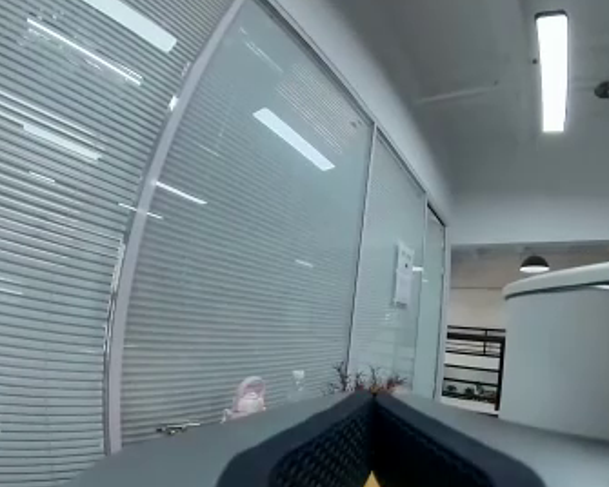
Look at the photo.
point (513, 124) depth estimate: 98.4 inches.
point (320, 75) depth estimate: 50.5 inches.
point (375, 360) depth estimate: 62.0 inches.
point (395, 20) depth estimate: 74.2 inches.
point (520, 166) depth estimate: 109.5 inches.
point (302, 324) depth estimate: 44.7 inches.
